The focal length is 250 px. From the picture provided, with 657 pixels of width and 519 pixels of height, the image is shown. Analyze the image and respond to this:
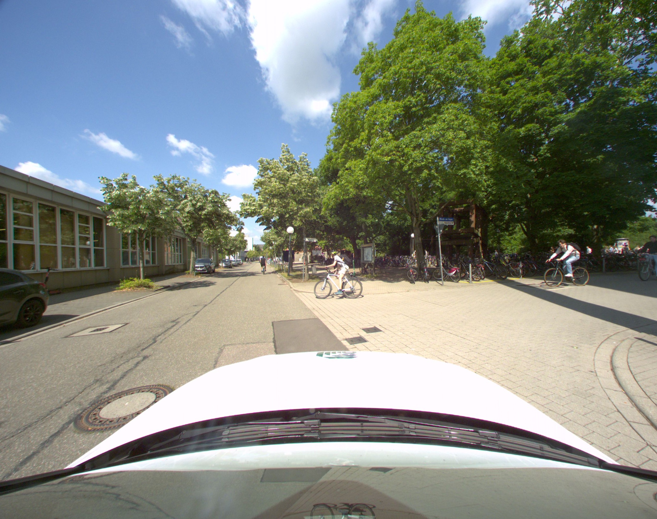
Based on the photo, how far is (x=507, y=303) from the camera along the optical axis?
6.81m

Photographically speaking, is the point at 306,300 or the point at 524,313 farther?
the point at 306,300

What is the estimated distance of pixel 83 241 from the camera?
13.7m

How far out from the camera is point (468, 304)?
275 inches

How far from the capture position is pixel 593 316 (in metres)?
5.23

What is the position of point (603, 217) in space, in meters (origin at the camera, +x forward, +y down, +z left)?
(13.25, -2.14, -14.55)

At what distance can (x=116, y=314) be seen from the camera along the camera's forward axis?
739cm

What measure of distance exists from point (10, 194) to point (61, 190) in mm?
1814

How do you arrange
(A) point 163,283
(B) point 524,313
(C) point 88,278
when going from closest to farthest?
(B) point 524,313 → (C) point 88,278 → (A) point 163,283

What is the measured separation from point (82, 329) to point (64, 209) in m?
10.8

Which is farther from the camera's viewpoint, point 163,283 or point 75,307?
point 163,283

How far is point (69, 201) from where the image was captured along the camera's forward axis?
11.8m

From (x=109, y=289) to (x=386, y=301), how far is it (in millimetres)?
14522

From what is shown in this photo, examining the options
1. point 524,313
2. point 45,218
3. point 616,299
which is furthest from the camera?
point 45,218

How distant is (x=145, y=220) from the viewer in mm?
11688

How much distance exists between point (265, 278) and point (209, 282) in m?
4.31

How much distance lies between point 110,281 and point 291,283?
1160 cm

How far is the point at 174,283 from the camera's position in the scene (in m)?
16.3

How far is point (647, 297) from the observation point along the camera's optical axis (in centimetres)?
680

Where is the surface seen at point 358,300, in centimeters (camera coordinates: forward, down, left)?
(845, 143, -88)

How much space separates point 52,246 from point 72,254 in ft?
4.30

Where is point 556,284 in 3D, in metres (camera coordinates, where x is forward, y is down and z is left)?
(9.23, 0.99, -8.38)

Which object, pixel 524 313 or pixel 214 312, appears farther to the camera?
pixel 214 312
